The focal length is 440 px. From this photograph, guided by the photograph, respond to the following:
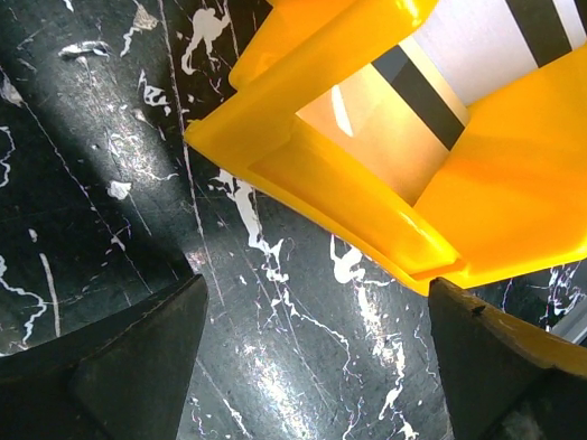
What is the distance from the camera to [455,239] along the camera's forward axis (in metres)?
0.165

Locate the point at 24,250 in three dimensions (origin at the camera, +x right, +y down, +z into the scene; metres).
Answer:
(-0.077, 0.009, 0.128)

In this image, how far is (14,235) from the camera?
126 millimetres

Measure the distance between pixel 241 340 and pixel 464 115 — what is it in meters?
0.132

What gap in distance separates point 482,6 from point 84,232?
150 mm

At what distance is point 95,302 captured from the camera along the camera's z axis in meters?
0.143

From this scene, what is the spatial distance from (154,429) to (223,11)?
0.118 m

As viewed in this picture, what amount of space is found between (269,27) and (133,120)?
0.162ft

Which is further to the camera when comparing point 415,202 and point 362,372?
point 362,372

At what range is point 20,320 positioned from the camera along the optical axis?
0.133 m

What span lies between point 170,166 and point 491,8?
0.400 ft

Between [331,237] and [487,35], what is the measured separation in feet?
0.321

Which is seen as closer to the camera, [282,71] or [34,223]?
[282,71]

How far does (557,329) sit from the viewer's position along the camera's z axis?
0.335 m

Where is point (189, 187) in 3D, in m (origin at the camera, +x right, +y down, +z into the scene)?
(-0.034, -0.011, 0.147)

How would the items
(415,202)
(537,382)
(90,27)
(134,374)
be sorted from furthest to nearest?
(415,202), (90,27), (134,374), (537,382)

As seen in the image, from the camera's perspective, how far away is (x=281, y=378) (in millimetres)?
195

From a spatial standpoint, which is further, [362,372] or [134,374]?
[362,372]

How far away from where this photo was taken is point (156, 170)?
0.140 metres

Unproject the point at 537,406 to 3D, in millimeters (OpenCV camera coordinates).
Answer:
(42, 32, 71)

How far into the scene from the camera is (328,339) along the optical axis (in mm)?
203

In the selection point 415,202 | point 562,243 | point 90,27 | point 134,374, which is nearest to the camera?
point 134,374

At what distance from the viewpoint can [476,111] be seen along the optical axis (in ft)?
0.576
